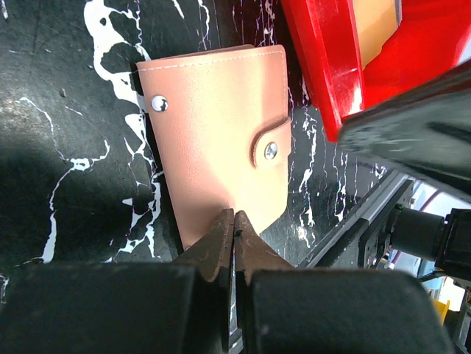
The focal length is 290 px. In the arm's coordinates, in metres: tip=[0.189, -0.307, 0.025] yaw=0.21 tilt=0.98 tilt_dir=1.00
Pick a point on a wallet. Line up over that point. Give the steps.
Wallet: pixel (216, 103)
Spot straight below the gripper: (210, 209)
Error right in the image ≈ -0.014 m (measured parallel to the ground, though from here the point appears right of the landing spot)
Error up in the image ≈ 0.056 m
Image right, in the arm's axes = (cos(yaw), sin(yaw)) = (cos(0.21), sin(0.21)) = (0.978, 0.208)
Image up, in the arm's axes = (-sin(yaw), cos(yaw)) = (-0.208, 0.978)
Move = error right × image right + error up × image up = -0.014 × (0.978, 0.208) + 0.056 × (-0.208, 0.978) = (-0.025, 0.052) m
New position = tip + move = (0.189, -0.307) + (-0.025, 0.052) = (0.164, -0.255) m
Length of the move = √((-0.025)² + 0.052²) = 0.058 m
Already lined up (within 0.02 m)? 0.058 ≥ 0.02, so no
